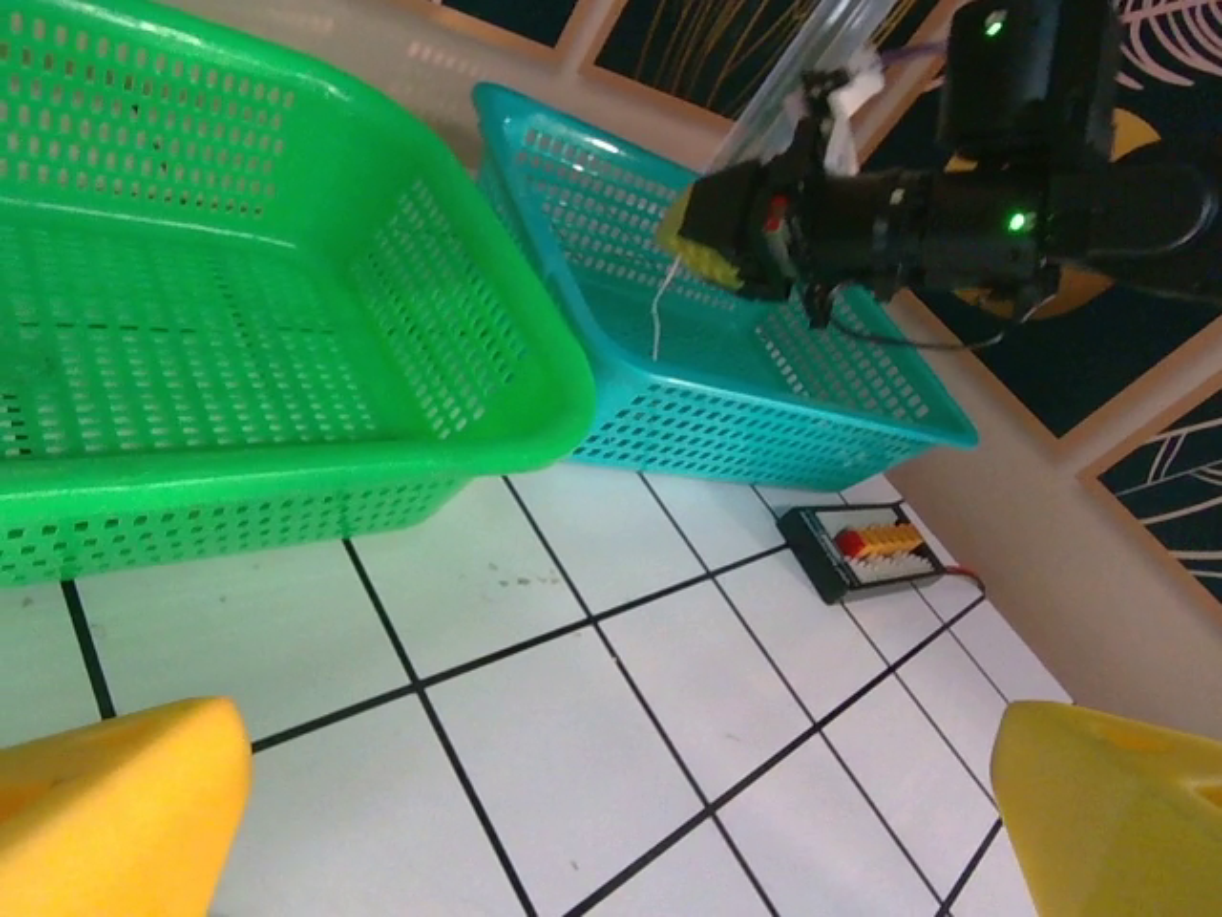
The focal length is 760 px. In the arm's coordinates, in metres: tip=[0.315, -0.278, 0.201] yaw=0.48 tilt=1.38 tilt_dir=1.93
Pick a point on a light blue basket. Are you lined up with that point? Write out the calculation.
Light blue basket: pixel (753, 396)
Where the gripper would land if lowered vertically: below the image
Offset right in the image: about 0.128 m
Offset up in the image: about 0.265 m
Image right, in the arm's axes = (cos(yaw), sin(yaw)) = (cos(0.48), sin(0.48)) = (0.887, 0.462)
Image up, in the arm's axes = (-sin(yaw), cos(yaw)) = (-0.462, 0.887)
Move = offset right * image right + offset up * image up = 0.128 * (0.887, 0.462) + 0.265 * (-0.462, 0.887) = (-0.009, 0.294) m
New position = tip + move = (0.315, -0.278) + (-0.009, 0.294) = (0.306, 0.016) m
Distance to move = sqrt((-0.009)^2 + 0.294^2) = 0.294 m
Lined up (within 0.02 m)? 0.294 >= 0.02, so no
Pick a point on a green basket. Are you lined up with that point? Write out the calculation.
Green basket: pixel (277, 329)
Where the gripper would land if lowered vertically: below the image
Offset right in the image: about -0.090 m
Offset up in the image: about 0.281 m
Image right, in the arm's axes = (cos(yaw), sin(yaw)) = (cos(0.48), sin(0.48)) = (0.887, 0.462)
Image up, in the arm's axes = (-sin(yaw), cos(yaw)) = (-0.462, 0.887)
Move = offset right * image right + offset up * image up = -0.090 * (0.887, 0.462) + 0.281 * (-0.462, 0.887) = (-0.210, 0.208) m
New position = tip + move = (0.315, -0.278) + (-0.210, 0.208) = (0.105, -0.070) m
Distance to move = sqrt((-0.210)^2 + 0.208^2) = 0.296 m
Lined up (within 0.02 m)? 0.296 >= 0.02, so no
